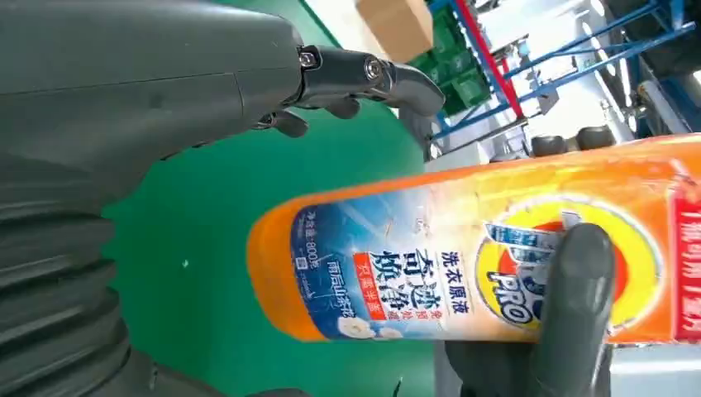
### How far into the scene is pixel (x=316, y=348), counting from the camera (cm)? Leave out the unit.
45.4

